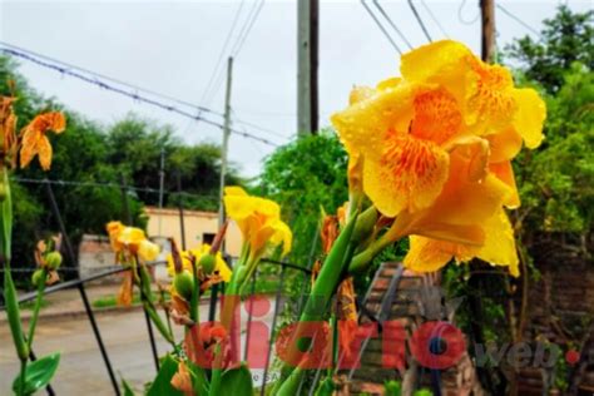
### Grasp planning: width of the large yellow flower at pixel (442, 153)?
130mm

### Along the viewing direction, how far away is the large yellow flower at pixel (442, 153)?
552mm

